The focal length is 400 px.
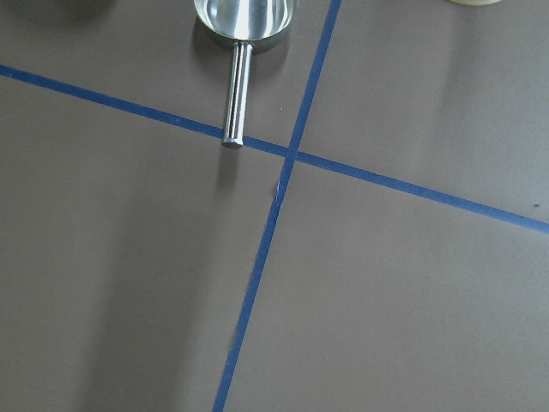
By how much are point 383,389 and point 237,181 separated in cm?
25.0

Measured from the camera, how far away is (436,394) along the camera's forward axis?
1.290ft

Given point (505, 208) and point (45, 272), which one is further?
point (505, 208)

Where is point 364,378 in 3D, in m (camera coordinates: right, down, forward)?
(0.088, 0.171, 0.390)

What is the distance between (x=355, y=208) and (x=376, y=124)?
8.8 cm

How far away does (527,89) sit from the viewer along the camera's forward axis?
413mm

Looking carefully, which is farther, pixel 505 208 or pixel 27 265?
pixel 505 208

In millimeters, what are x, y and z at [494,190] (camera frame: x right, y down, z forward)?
(224, -15, 406)

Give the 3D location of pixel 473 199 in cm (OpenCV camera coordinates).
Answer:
(20.1, -0.5, 40.5)

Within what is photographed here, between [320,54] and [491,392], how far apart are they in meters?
0.382

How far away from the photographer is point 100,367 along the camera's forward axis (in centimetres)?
37.8

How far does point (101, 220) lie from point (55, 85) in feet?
0.461

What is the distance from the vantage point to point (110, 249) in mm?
384

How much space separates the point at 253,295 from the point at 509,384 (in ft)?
0.894

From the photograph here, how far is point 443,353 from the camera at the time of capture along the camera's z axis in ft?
1.297

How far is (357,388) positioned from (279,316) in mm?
104

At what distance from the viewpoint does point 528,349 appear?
15.75 inches

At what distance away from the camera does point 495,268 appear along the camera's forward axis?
0.402 metres

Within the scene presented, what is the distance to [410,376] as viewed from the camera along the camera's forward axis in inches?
15.46

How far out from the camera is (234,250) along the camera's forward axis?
39.0 centimetres

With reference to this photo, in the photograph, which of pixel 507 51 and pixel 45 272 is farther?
pixel 507 51
